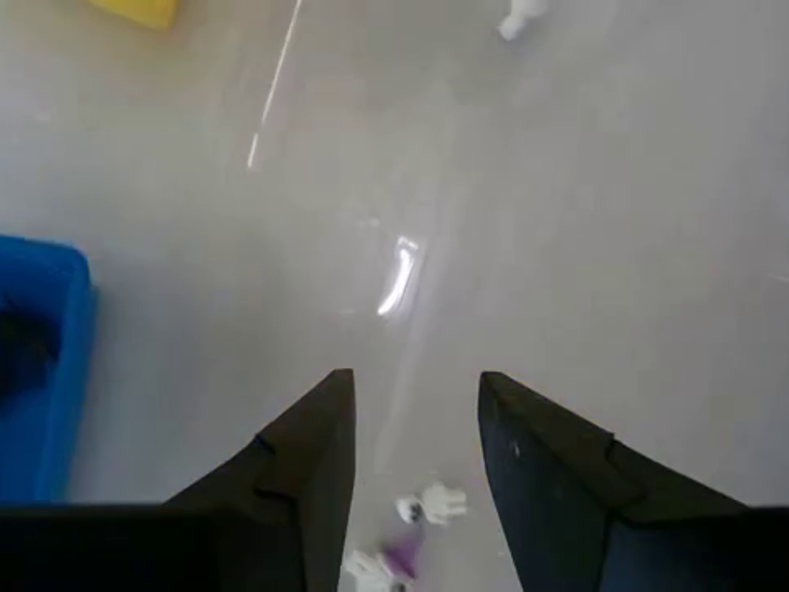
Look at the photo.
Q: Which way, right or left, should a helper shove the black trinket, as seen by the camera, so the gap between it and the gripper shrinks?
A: right
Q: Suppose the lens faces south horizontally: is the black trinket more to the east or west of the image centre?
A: east
